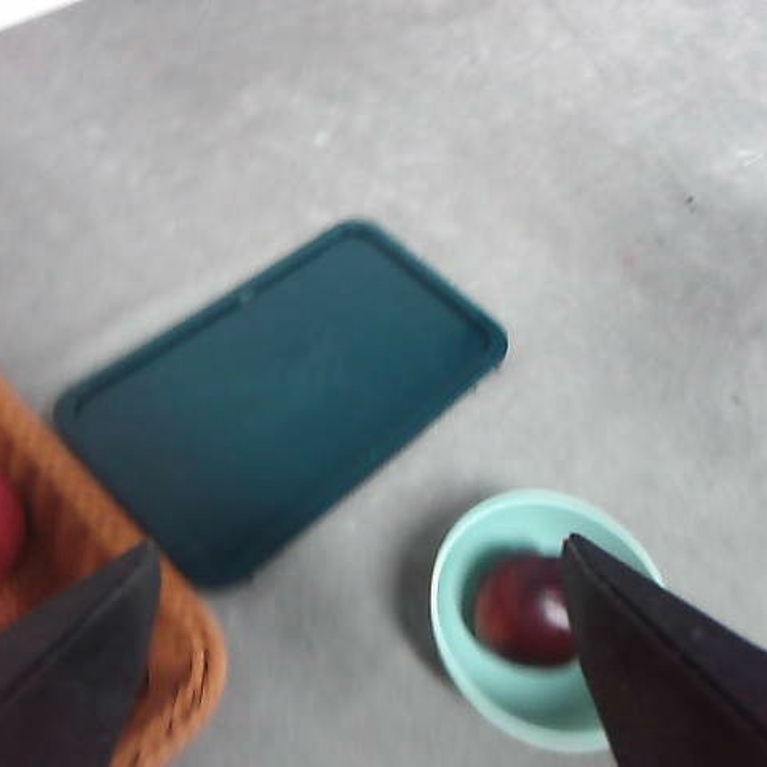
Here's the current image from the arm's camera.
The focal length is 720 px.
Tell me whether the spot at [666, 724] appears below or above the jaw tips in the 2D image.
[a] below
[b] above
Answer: [a]
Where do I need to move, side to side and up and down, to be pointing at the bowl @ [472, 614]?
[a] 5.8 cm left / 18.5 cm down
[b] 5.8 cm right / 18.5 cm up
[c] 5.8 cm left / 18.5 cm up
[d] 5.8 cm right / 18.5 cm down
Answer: [d]
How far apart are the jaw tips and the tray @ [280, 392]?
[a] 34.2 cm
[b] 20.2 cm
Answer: [a]
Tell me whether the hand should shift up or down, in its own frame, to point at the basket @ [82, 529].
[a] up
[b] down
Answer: [b]
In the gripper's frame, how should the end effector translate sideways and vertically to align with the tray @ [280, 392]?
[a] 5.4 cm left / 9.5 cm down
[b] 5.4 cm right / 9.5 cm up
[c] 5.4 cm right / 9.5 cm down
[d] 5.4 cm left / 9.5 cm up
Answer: [a]
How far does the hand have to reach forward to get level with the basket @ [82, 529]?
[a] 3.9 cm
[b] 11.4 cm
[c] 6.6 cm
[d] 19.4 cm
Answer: [d]
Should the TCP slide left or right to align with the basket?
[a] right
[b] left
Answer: [b]
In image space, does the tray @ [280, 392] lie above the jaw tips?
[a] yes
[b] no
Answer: [a]
